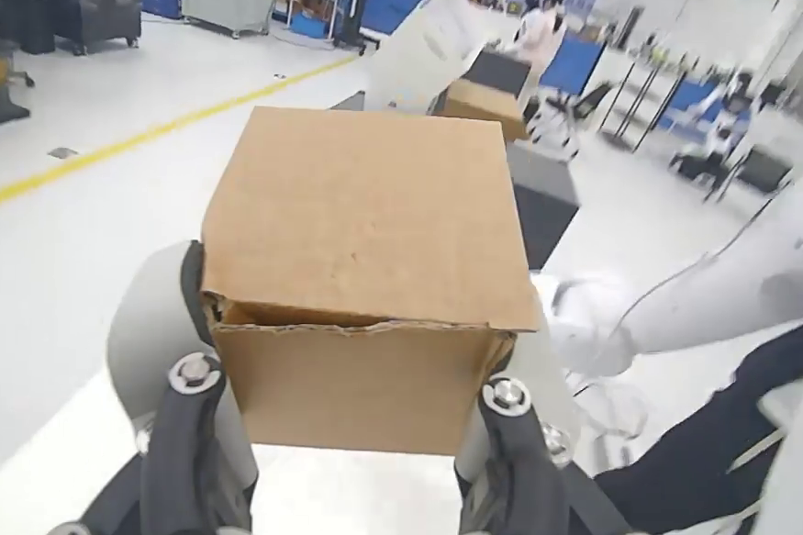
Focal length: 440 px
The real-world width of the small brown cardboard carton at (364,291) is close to 73 millimeters.
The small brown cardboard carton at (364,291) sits 95 millimeters from the camera.
